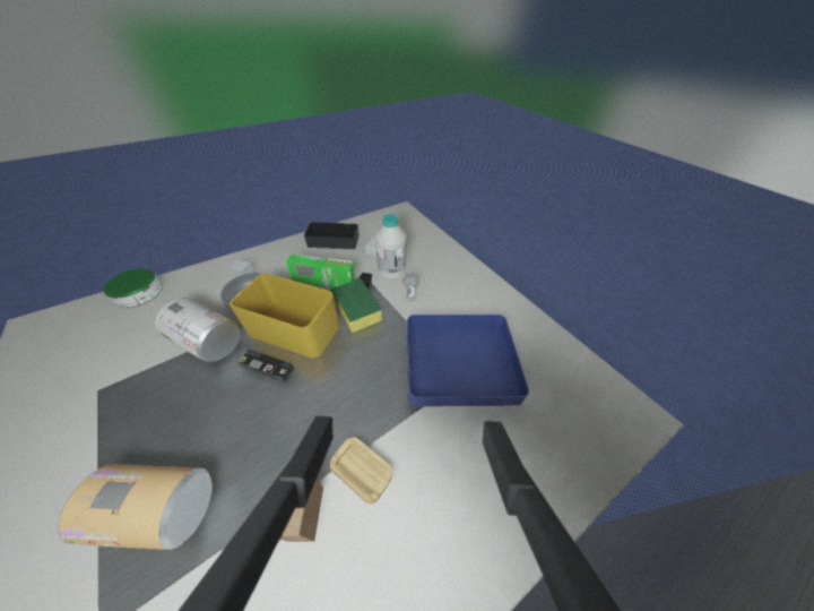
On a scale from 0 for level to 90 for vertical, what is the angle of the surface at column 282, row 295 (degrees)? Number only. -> 90
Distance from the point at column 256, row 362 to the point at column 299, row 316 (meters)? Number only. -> 0.117
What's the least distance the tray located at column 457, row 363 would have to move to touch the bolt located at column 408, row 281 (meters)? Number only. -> 0.053
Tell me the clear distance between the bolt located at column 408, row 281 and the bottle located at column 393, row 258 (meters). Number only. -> 0.022
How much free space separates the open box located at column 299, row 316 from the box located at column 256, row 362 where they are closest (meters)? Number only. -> 0.027
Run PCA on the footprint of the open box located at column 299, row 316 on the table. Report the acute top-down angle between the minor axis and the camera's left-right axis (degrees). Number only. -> 71
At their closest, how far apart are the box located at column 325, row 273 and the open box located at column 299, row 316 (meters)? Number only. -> 0.061
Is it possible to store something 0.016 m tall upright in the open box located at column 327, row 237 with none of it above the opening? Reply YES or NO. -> YES
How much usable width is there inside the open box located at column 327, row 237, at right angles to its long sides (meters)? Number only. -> 0.060
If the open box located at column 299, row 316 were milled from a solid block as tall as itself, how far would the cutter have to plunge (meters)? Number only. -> 0.074
